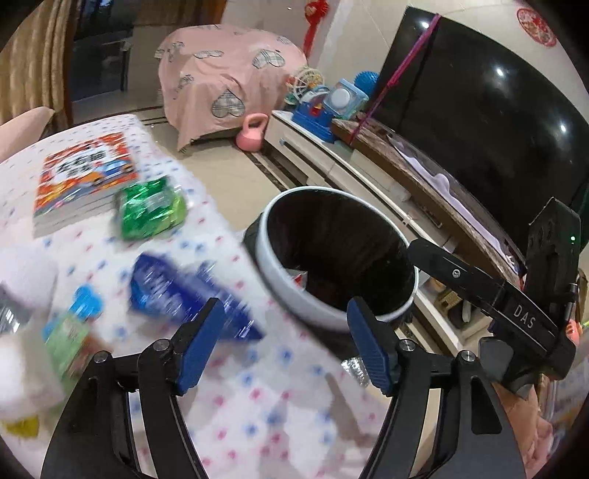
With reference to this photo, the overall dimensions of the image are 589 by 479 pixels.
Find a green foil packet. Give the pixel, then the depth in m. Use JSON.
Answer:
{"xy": [151, 210], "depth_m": 0.210}

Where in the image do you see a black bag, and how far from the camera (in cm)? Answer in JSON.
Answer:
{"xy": [349, 245], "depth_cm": 35.5}

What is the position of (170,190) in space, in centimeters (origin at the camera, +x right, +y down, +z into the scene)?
(-12.3, -5.6, 22.2)

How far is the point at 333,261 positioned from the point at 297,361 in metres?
0.228

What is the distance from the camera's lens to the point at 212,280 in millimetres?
158

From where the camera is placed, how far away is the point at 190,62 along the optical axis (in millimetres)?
1031

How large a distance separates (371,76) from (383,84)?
6.19 inches

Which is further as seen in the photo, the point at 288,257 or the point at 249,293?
the point at 288,257

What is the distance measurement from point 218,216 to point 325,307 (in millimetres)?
164

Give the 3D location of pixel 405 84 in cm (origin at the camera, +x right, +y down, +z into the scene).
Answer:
(57.0, -73.0, 75.2)

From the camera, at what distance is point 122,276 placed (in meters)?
0.178

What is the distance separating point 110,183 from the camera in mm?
215

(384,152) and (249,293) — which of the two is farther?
(384,152)

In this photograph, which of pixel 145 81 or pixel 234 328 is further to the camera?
pixel 145 81

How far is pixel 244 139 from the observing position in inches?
52.63

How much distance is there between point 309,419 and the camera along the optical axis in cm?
14.2

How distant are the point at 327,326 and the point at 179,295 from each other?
0.128 metres

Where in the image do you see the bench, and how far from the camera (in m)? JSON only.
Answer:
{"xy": [257, 405], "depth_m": 0.143}

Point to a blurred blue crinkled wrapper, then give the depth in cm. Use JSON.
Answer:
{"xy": [176, 290], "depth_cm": 14.3}

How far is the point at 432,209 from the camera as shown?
0.698 m

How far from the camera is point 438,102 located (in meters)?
0.677
